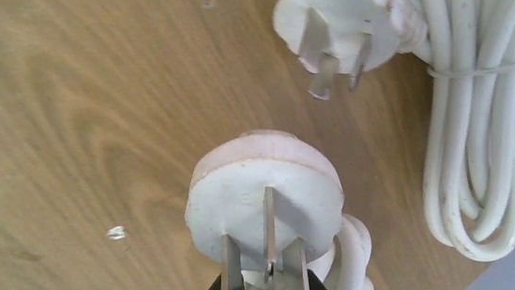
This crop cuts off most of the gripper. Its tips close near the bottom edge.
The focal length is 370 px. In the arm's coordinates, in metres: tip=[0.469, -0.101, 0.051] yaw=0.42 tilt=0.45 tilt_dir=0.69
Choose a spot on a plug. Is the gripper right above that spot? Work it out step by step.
Plug: at (346, 13)
Where the gripper would land: (220, 223)
Offset right in the picture ≈ 0.028 m
Offset up in the picture ≈ 0.067 m
Picture right, in the arm's axes = (cos(yaw), sin(yaw)) = (cos(0.42), sin(0.42)) = (0.913, 0.408)
Picture up, in the arm's axes = (-sin(yaw), cos(yaw)) = (-0.408, 0.913)
Move = offset right × picture right + offset up × picture up = 0.028 × (0.913, 0.408) + 0.067 × (-0.408, 0.913) = (-0.002, 0.073) m
Goal = tip + move = (0.469, -0.101) + (-0.002, 0.073) = (0.467, -0.028) m
Distance to move = √((-0.002)² + 0.073²) = 0.073 m
Lined up (within 0.02 m)? 0.073 ≥ 0.02, so no
